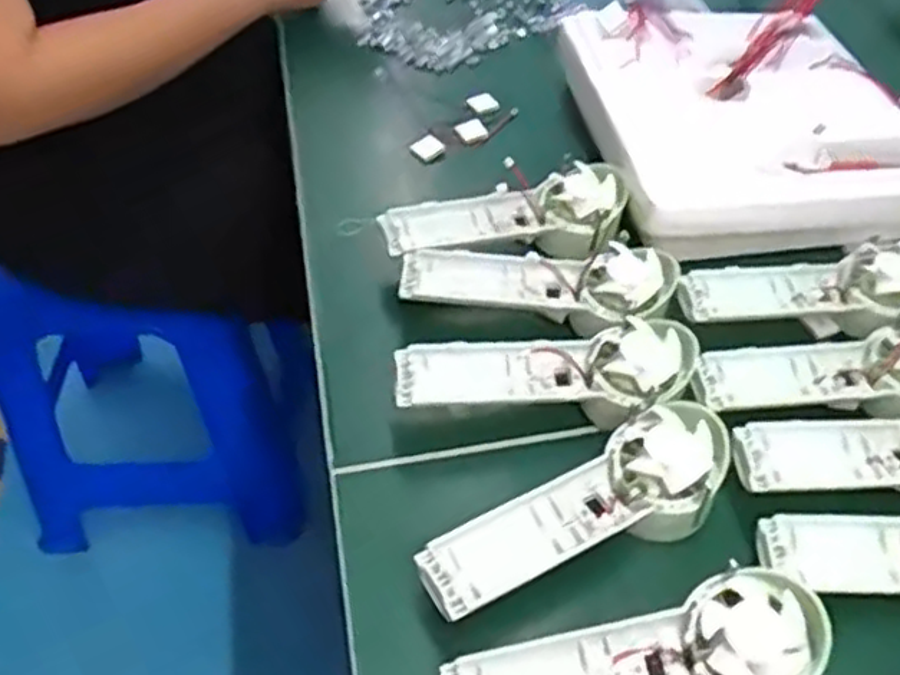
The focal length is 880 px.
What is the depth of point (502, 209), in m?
0.605
